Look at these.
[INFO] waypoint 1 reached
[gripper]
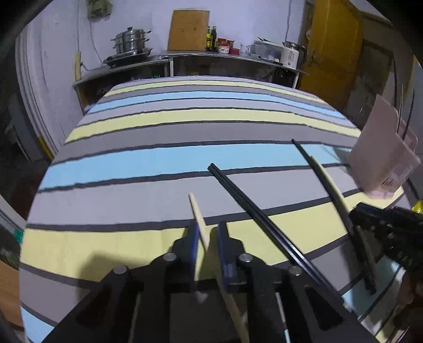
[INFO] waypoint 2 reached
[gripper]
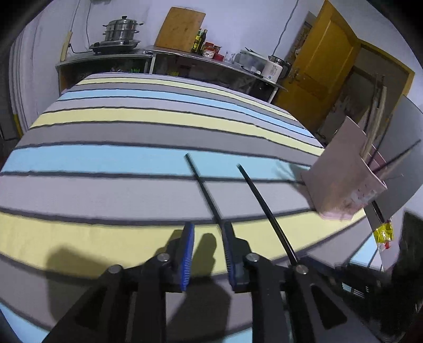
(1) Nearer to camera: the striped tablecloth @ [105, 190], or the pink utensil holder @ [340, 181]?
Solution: The striped tablecloth
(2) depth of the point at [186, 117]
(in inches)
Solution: Approximately 10.1 inches
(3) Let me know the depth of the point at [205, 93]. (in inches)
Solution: Approximately 14.7 inches
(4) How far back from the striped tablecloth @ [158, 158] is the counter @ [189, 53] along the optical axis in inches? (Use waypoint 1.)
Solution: Approximately 25.7 inches
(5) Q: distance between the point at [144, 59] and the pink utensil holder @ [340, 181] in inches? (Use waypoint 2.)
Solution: Approximately 47.3 inches
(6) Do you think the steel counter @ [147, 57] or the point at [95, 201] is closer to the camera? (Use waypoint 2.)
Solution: The point at [95, 201]
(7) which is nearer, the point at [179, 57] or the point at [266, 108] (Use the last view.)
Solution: The point at [266, 108]
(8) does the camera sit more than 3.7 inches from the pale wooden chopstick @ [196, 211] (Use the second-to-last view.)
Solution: Yes
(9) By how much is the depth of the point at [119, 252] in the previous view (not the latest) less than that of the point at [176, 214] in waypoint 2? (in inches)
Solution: 1.4 inches
